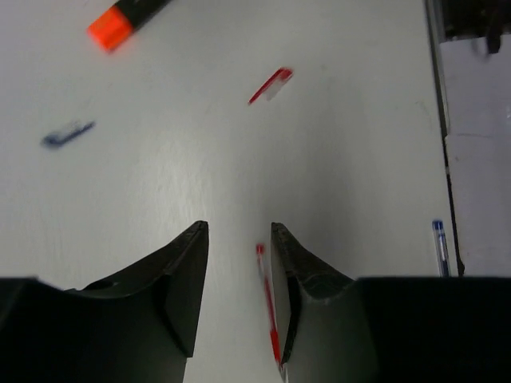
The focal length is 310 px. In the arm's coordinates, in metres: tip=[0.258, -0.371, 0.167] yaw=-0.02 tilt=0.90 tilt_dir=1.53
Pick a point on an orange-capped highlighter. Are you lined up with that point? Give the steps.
Orange-capped highlighter: pixel (121, 20)
Spot straight below the gripper: (242, 214)
Error right in the image ≈ -0.110 m
Error up in the image ≈ 0.178 m
Image right, in the arm's axes = (cos(yaw), sin(yaw)) = (cos(-0.02), sin(-0.02)) = (1.000, -0.020)
Image up, in the arm's axes = (-sin(yaw), cos(yaw)) = (0.020, 1.000)
Move = error right × image right + error up × image up = -0.110 × (1.000, -0.020) + 0.178 × (0.020, 1.000) = (-0.106, 0.180) m
Goal = tip + move = (0.258, -0.371) + (-0.106, 0.180) = (0.152, -0.191) m
Length of the move = √((-0.106)² + 0.180²) = 0.209 m
Lined up (within 0.02 m)? 0.209 ≥ 0.02, so no
